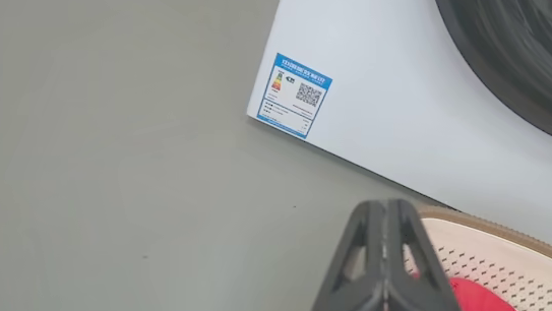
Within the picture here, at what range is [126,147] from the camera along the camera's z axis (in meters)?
0.62

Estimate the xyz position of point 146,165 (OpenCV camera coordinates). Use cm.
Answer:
(-14.2, 1.0, 61.2)

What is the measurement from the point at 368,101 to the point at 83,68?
359 millimetres

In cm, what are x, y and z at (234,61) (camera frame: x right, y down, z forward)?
(-5.8, -13.5, 74.4)

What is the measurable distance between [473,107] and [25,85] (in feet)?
1.69

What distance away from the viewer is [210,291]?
537mm

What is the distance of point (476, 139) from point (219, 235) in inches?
12.11

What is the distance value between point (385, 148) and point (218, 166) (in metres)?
0.20

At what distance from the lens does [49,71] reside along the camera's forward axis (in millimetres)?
668

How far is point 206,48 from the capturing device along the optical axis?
0.75 m

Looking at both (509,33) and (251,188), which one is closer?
(509,33)

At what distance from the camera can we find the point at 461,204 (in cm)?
63.3

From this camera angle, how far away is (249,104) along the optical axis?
639 millimetres

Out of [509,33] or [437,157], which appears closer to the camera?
[509,33]

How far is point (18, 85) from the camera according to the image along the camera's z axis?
2.119ft

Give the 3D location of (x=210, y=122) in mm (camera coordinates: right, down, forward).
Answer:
(-80, -42, 667)

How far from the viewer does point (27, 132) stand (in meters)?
0.61

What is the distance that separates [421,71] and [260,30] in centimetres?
34.8

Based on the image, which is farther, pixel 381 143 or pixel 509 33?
pixel 381 143

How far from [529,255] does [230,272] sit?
32.0cm

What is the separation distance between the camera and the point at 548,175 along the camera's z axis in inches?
21.41
